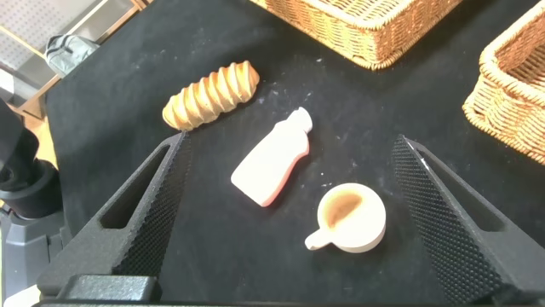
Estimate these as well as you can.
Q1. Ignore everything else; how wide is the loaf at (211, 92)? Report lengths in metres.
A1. 0.055 metres

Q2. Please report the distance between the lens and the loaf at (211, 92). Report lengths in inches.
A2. 14.6 inches

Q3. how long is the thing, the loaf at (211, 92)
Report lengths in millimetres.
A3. 146 millimetres

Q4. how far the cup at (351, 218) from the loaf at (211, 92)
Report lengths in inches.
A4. 9.4 inches

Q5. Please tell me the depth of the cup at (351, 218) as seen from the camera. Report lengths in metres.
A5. 0.267 metres

